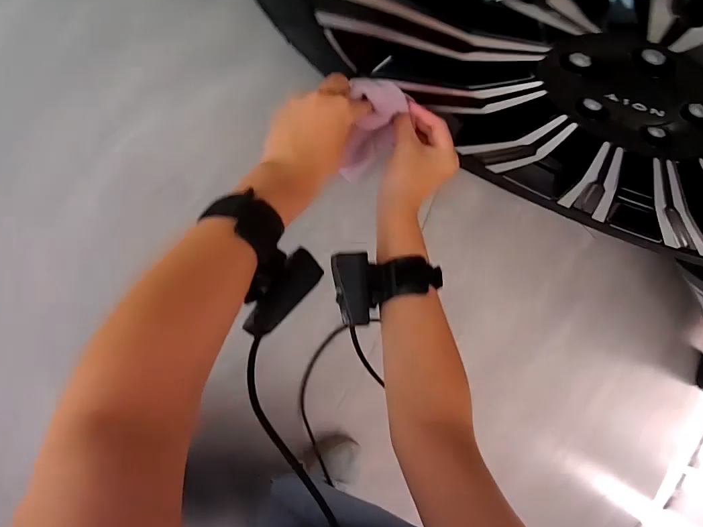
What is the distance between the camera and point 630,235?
475 mm

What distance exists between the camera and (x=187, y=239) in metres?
0.229

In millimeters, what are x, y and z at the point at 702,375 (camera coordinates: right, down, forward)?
(2790, 815, 2296)

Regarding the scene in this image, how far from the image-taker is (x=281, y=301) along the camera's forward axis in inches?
11.20

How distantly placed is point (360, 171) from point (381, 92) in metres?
0.120

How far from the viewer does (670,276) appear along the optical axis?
3.745 ft

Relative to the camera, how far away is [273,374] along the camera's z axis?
20.49 inches

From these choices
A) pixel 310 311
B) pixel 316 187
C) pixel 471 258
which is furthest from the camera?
pixel 471 258

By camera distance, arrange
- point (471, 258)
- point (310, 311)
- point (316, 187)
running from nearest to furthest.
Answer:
point (316, 187) → point (310, 311) → point (471, 258)

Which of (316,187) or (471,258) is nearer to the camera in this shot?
(316,187)

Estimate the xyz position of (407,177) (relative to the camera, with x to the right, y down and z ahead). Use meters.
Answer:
(0.052, -0.081, 0.383)

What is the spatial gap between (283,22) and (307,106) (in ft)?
0.322

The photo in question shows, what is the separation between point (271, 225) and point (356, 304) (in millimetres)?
133

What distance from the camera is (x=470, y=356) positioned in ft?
2.311

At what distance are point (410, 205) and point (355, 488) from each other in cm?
43.2

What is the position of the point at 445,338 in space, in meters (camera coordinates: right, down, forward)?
(0.086, 0.067, 0.365)

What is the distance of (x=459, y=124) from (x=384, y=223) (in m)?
0.176

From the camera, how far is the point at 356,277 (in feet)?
1.242

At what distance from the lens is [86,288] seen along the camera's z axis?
361mm

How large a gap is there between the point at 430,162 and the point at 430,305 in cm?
13.8

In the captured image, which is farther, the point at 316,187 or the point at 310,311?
the point at 310,311

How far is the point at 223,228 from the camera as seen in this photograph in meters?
0.245
